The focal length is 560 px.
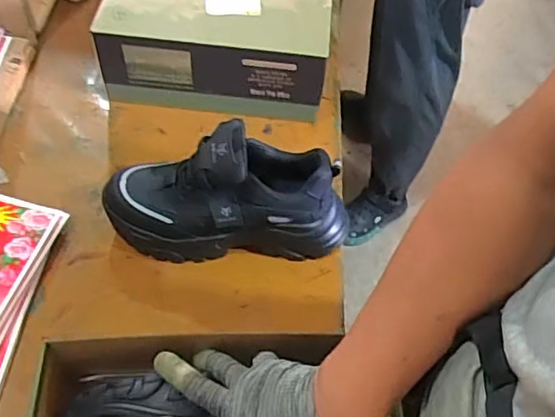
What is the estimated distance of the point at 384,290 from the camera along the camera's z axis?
15.84 inches

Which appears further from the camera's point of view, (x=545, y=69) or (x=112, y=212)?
(x=545, y=69)

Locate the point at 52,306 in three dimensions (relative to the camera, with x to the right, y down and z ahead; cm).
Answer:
(-26.1, 11.4, 64.8)

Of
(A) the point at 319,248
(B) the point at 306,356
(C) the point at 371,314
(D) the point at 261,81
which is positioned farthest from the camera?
(D) the point at 261,81

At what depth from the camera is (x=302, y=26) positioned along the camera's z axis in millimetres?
802

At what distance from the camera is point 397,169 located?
1550mm

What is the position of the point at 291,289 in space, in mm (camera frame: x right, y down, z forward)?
(17, 102, 700)

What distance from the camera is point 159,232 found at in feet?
2.234

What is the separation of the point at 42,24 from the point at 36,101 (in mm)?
185

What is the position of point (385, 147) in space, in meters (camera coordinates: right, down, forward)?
(0.288, -0.162, 1.491)

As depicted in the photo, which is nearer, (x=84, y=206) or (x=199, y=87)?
(x=84, y=206)

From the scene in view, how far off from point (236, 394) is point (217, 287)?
9.09 inches

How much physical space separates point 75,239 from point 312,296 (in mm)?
311

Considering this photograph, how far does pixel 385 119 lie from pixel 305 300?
2.732 ft

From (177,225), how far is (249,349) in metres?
0.208

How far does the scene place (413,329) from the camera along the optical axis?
1.253 ft

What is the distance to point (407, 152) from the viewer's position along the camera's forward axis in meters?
1.510

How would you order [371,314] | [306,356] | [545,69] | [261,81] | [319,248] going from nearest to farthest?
[371,314] < [306,356] < [319,248] < [261,81] < [545,69]

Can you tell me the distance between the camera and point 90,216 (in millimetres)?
750

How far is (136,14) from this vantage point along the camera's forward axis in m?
0.809

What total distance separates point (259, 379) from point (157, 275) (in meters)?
0.267

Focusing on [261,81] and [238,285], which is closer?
[238,285]

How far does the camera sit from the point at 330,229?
0.711m
